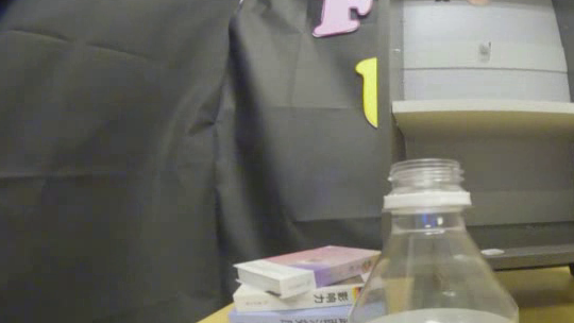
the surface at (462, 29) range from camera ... 23.9 inches
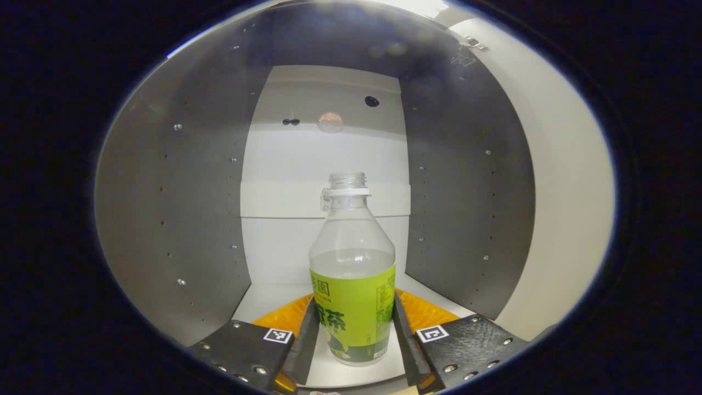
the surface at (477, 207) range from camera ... 7.8 inches
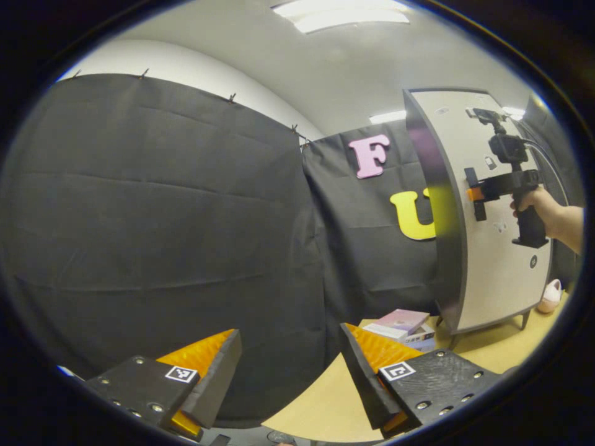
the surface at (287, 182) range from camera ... 42.4 inches
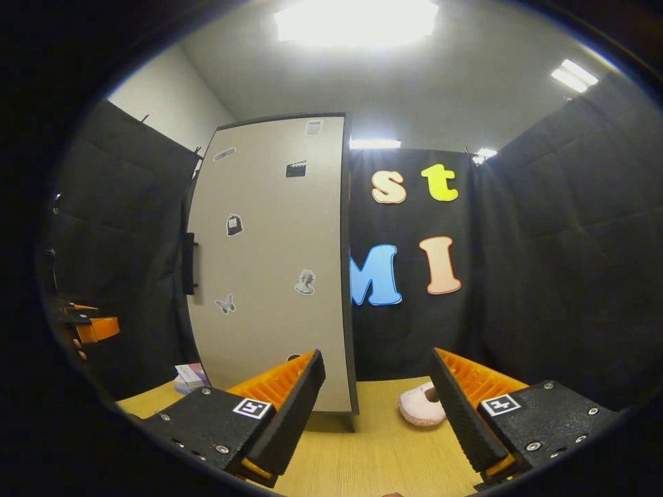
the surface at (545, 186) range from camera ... 20.5 inches
